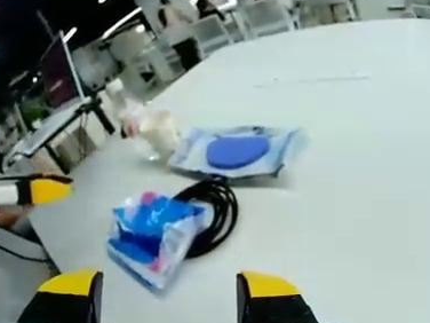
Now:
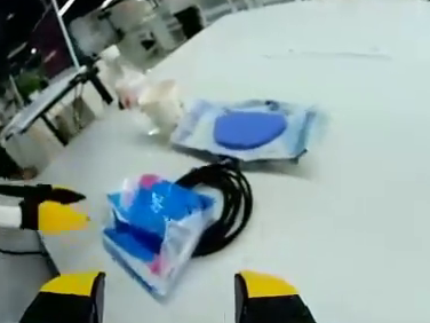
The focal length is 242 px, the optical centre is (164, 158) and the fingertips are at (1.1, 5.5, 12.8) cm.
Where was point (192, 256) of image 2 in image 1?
[186, 257]
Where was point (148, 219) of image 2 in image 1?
[148, 225]
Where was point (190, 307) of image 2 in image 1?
[186, 301]
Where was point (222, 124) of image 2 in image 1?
[213, 148]
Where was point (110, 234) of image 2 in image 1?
[114, 243]
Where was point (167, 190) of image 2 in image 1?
[165, 204]
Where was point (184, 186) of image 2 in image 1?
[180, 200]
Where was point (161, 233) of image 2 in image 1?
[160, 234]
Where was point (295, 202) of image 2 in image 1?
[276, 210]
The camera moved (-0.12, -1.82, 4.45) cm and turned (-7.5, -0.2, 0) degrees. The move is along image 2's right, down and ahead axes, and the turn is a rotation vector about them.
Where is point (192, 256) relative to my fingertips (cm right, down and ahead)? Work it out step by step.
Same point in image 1: (186, 257)
Lens distortion: small
With the camera's turn undone = (186, 257) rotated by (7.5, 0.2, 0) degrees = (186, 222)
Parallax in y = 222 - 256 = -34 px
Pixels from centre = 222 - 158 = 64 px
Depth = (focal length · move down - pixels from centre · move ahead) / parallax = (242 · (-1.82) - 64 · 4.45) / (-34) = (-440.44 - 284.8) / (-34) = -725.24 / (-34) = 21.3 cm
Right of the camera ≈ 2.6 cm
Down from the camera ≈ 9.1 cm
Offset = (right, down, depth) - fingertips = (2.6, 9.1, 21.3) - (1.1, 5.5, 12.8) = (1.5, 3.6, 8.5) cm
Between the fingers? no
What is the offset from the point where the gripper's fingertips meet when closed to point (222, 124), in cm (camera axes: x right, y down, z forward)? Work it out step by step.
Same point in image 1: (213, 148)
Lens distortion: small
With the camera's turn undone = (213, 148) rotated by (7.5, 0.2, 0) degrees = (215, 116)
Parallax in y = 116 - 124 = -8 px, too small to triangulate
Depth ≈ 34.3 cm
Right of the camera ≈ 8.4 cm
Down from the camera ≈ -5.0 cm
Offset = (right, down, depth) - fingertips = (8.4, -5.0, 34.3) - (1.1, 5.5, 12.8) = (7.3, -10.5, 21.5) cm
Between the fingers? no
